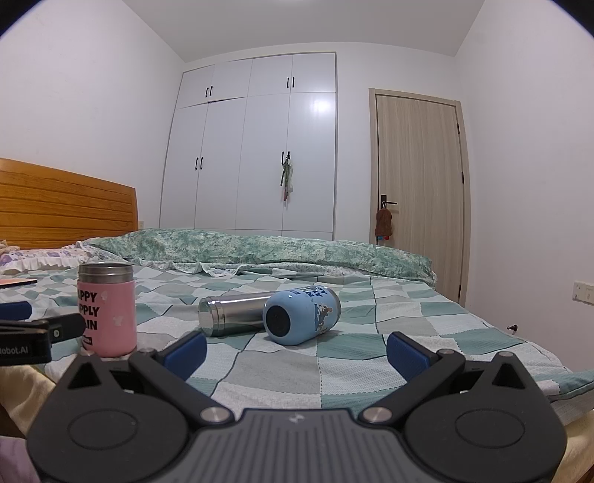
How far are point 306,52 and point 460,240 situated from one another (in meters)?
2.406

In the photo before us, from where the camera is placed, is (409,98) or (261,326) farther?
(409,98)

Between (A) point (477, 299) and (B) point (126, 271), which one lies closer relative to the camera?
(B) point (126, 271)

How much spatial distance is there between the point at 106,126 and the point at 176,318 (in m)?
2.151

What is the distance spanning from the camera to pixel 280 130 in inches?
91.19

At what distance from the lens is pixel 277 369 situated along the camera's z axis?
0.296 m

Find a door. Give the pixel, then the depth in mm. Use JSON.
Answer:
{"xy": [420, 186], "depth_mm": 2175}

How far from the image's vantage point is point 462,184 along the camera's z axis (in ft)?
6.913

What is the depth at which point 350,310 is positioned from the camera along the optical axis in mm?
586

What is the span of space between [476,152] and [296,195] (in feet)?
5.648

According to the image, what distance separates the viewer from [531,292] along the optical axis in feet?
4.159

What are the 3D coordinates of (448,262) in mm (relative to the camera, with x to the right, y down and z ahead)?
(1313, -50, 2178)

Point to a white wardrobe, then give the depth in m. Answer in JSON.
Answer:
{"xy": [256, 149], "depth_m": 2.360}

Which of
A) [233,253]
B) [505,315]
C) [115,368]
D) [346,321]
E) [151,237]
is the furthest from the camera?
[505,315]

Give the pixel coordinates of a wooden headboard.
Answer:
(63,201)

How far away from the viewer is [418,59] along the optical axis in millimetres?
2052

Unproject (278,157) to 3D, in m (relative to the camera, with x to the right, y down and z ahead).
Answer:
(-0.180, -0.992, 2.336)

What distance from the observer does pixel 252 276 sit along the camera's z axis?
1054 mm

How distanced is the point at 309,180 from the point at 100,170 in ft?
5.847

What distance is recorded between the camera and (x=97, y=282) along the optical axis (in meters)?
0.262

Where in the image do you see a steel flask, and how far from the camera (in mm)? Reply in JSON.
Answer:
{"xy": [232, 310], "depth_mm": 416}

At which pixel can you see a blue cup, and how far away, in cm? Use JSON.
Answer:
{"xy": [302, 316], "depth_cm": 37.9}

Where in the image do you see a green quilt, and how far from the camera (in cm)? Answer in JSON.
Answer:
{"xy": [260, 249], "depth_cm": 120.1}
